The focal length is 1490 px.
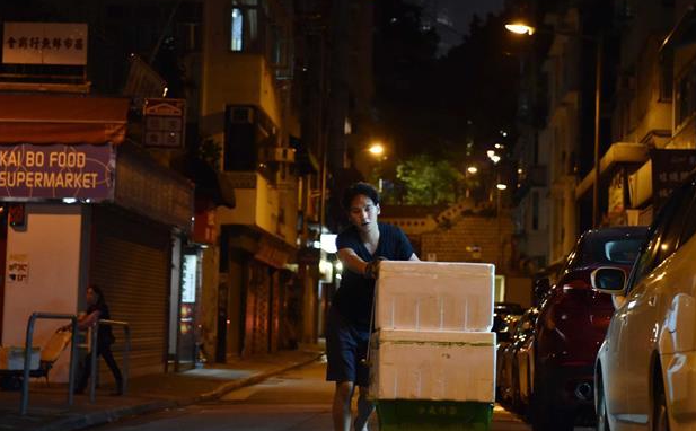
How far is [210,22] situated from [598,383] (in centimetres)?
2722

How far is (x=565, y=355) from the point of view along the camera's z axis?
1232 centimetres

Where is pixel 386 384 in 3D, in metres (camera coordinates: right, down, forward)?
(0.25, 1.11, 9.81)

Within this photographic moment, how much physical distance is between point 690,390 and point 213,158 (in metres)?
29.3

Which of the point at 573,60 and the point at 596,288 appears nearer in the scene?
the point at 596,288

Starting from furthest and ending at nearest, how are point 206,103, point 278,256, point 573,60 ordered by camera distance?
point 573,60
point 278,256
point 206,103

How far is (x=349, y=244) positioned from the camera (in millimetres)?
10868

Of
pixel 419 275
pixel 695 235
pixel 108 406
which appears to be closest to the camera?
pixel 695 235

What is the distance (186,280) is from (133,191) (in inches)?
341

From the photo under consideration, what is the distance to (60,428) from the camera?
16247mm

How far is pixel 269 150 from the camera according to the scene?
1587 inches

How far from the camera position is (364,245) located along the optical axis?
430 inches

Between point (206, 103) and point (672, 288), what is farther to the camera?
point (206, 103)

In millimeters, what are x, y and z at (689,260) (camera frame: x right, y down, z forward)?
(1709, 223, 7430)

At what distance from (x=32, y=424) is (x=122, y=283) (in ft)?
37.4

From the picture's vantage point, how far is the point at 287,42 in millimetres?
43421

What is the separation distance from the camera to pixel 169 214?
29.0 m

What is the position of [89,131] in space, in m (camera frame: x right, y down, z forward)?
(-4.04, -1.32, 23.53)

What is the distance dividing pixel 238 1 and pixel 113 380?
1314 cm

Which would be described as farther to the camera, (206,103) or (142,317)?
(206,103)

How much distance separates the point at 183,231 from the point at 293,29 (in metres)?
16.6

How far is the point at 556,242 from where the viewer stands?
63084mm

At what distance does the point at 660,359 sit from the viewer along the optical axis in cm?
775
